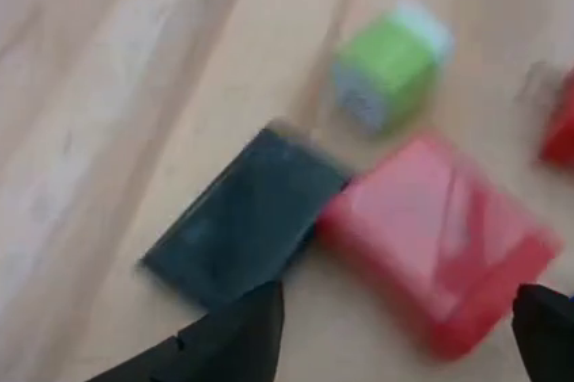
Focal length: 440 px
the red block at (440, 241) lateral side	Right.
